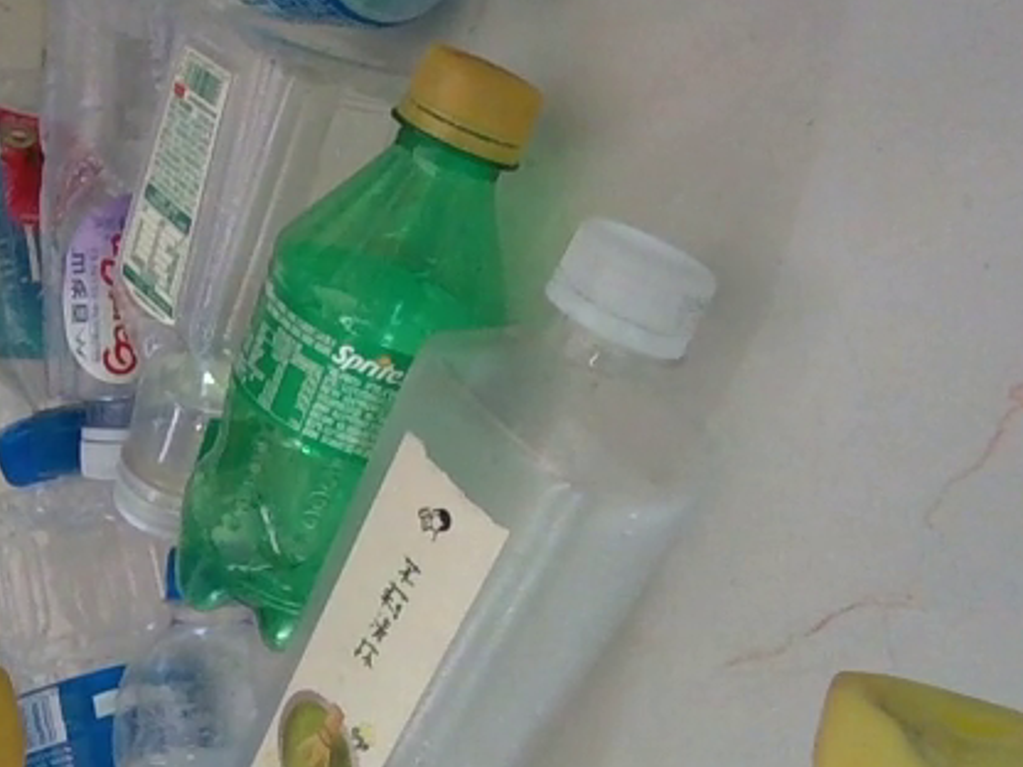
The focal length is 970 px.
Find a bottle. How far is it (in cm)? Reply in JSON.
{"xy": [522, 502], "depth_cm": 18.2}
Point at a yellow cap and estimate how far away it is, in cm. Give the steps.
Pixel: (463, 102)
Edges: (414, 76), (529, 132)
Span in pixels = √((529 - 414)² + (132 - 76)²) = 128 px
Physical span ≈ 2.9 cm
Distance = focal length · physical span / span in pixels = 970 · 2.9 / 128 = 22.0 cm
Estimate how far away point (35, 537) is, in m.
0.35
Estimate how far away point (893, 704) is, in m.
0.08
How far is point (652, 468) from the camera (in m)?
0.19
